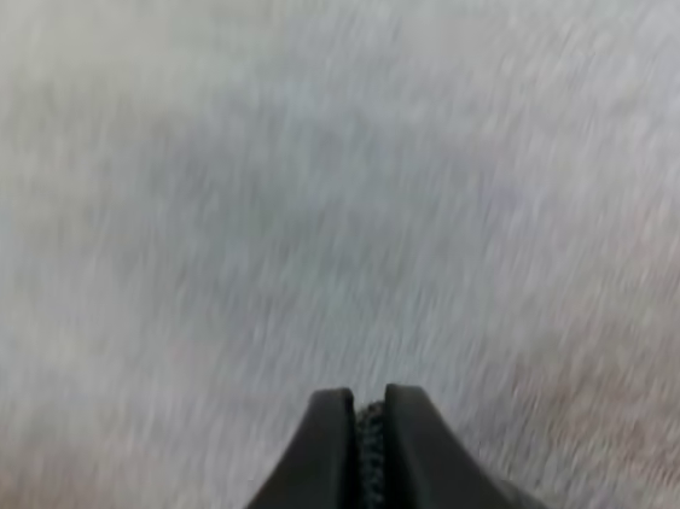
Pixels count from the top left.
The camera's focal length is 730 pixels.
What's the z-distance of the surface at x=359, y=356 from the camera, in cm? 28.2
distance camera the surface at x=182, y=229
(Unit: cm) 33.2
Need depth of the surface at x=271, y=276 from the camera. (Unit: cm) 30.7
